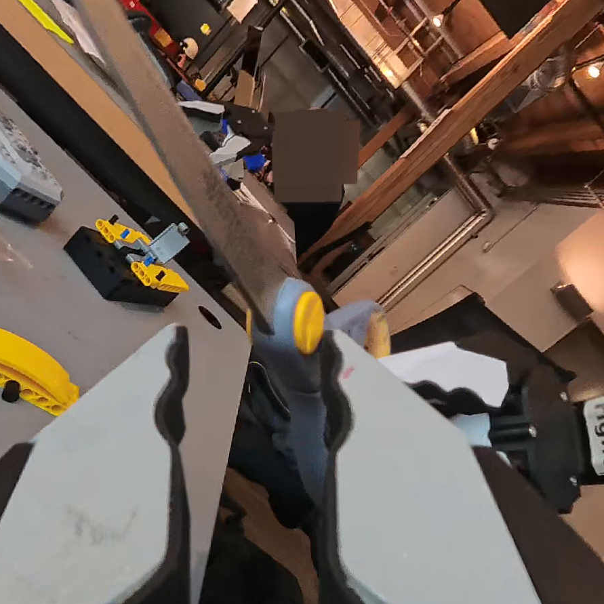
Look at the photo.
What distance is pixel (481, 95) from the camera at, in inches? 153.7
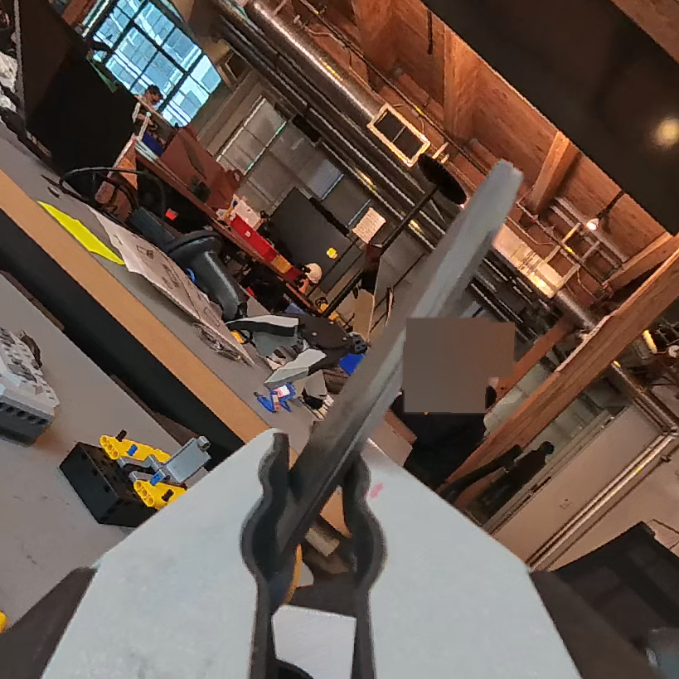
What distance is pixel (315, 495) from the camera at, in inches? 4.7
